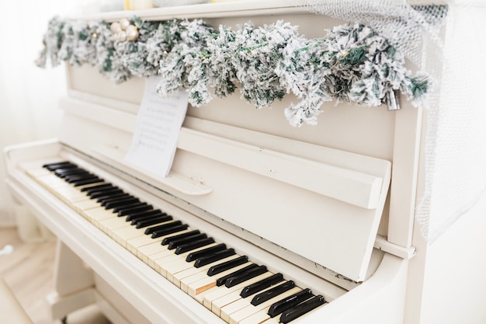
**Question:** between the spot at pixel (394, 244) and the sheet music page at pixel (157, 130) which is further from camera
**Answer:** I'd go with the sheet music page at pixel (157, 130).

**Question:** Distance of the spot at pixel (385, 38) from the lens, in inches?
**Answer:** Roughly 49.3 in.

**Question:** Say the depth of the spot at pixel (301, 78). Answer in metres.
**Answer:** 1.346 m or so.

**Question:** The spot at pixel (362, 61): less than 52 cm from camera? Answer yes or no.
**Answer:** no

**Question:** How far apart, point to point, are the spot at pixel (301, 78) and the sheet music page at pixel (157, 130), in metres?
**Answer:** It comes to 0.609 m.

